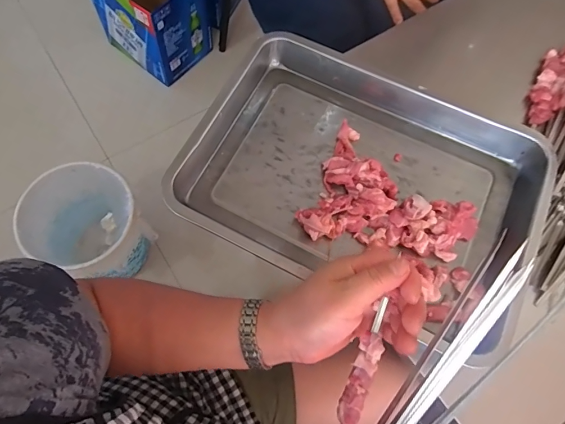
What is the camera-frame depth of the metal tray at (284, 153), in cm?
45.6
